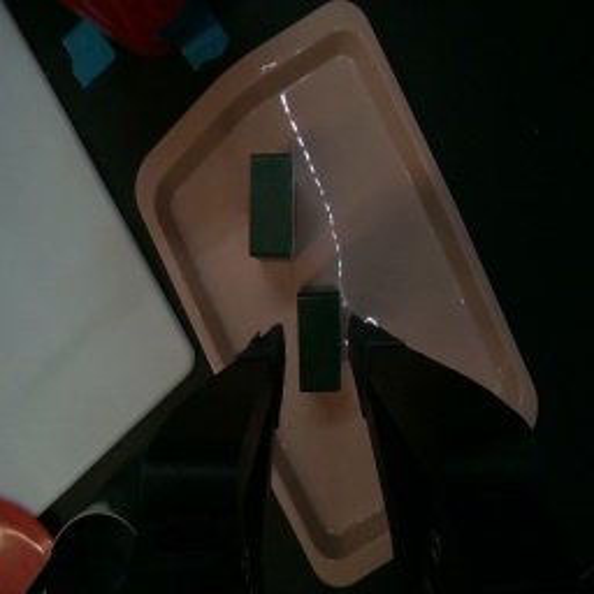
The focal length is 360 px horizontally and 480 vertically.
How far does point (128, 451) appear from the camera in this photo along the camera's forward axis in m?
0.21

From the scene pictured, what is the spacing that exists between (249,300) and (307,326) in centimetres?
5.1

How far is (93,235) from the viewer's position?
0.668 ft

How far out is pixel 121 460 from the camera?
0.21m

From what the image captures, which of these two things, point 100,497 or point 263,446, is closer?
point 263,446

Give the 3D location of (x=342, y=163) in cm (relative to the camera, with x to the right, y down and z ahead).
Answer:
(2.5, -5.8, 20.9)

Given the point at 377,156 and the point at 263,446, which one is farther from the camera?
the point at 377,156

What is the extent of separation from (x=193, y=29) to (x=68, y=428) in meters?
0.18

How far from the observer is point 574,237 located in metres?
0.21

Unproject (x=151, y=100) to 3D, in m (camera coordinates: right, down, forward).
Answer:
(-0.083, -0.083, 0.204)

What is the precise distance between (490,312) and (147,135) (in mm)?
209

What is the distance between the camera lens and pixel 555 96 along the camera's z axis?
0.21m

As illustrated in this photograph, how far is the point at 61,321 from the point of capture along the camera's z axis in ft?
0.67

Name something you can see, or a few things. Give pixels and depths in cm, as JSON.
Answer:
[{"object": "worktop", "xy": [523, 140], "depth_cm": 21.1}, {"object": "pink plate", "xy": [418, 209], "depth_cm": 21.1}]

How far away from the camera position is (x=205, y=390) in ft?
0.31

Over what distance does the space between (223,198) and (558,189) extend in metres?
0.20

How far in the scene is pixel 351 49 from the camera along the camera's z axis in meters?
0.20
